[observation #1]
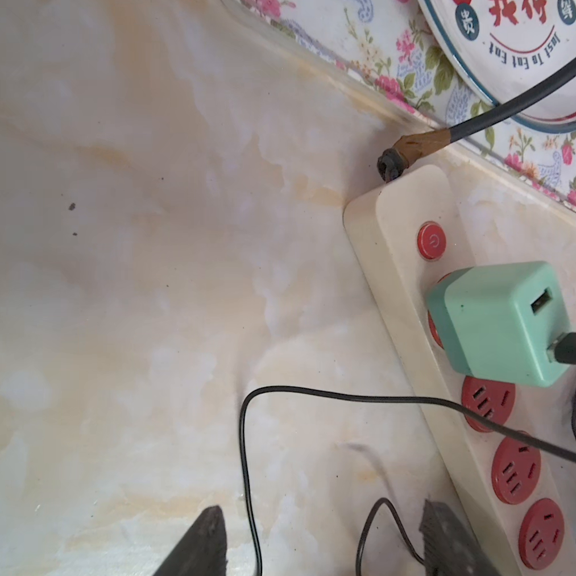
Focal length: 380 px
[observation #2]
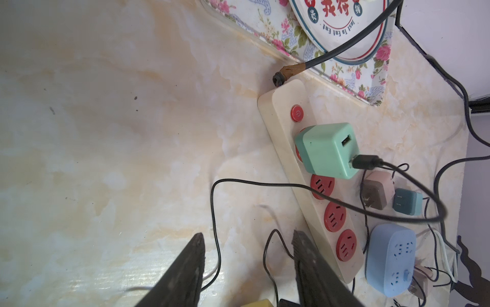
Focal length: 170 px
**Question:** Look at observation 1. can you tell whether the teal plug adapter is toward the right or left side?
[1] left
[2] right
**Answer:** 2

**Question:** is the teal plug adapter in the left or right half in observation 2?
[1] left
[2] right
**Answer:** 2

